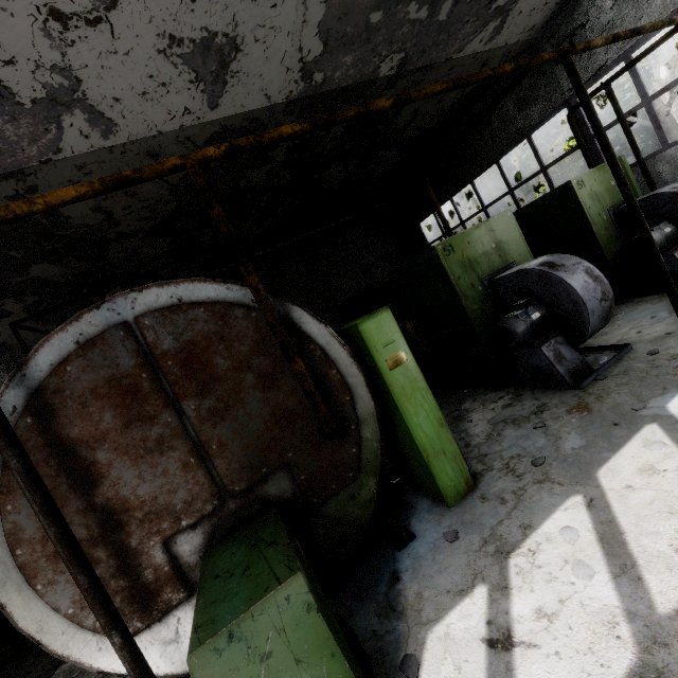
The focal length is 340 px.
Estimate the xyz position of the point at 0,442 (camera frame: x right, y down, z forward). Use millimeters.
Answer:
(-2379, 726, 2383)

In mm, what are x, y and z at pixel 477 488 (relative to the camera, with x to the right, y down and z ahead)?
(1671, 1812, 4098)

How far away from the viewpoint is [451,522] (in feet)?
12.4

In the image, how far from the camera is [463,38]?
300 inches

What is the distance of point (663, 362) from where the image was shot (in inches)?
185

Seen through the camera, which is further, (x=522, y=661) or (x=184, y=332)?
(x=184, y=332)

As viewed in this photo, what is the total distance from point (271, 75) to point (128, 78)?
7.68ft

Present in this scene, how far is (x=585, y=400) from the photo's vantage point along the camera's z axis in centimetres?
474

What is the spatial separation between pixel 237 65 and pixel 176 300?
449 cm

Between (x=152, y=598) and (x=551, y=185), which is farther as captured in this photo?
(x=551, y=185)

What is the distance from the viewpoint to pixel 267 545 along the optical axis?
2553mm

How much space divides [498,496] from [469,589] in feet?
3.86

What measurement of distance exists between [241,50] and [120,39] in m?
1.70

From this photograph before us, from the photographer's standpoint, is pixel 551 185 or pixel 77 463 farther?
pixel 551 185

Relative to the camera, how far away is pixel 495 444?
4801 millimetres

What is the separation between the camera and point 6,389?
9.32 feet

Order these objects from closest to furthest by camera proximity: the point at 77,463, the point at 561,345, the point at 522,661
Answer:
the point at 522,661 < the point at 77,463 < the point at 561,345

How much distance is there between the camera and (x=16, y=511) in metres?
2.75

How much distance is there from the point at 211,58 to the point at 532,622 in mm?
7522

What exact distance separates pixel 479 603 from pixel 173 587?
8.65 feet

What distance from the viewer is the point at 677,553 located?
2416 mm

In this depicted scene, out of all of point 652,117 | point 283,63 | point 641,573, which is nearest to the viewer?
point 641,573

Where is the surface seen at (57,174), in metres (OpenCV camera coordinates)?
(-4.73, -2.77, 5.70)
